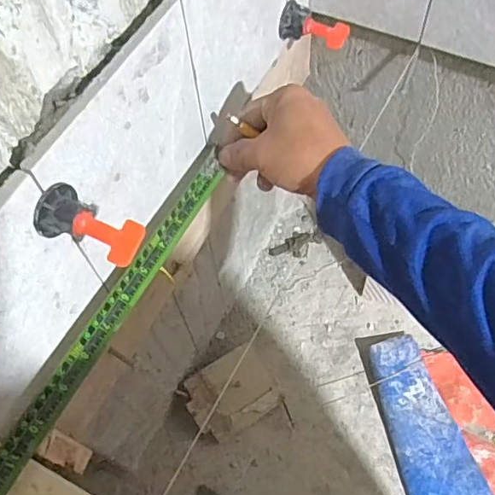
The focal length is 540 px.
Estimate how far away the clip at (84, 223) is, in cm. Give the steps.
Opposite edges: (37, 201), (138, 251)
Real size ≈ 6.3 cm
Size in the image = √((138 − 37)² + (251 − 201)²) = 113 px
Distance from the camera = focal length × real size / size in the image = 540 × 6.3 / 113 = 30.1 cm
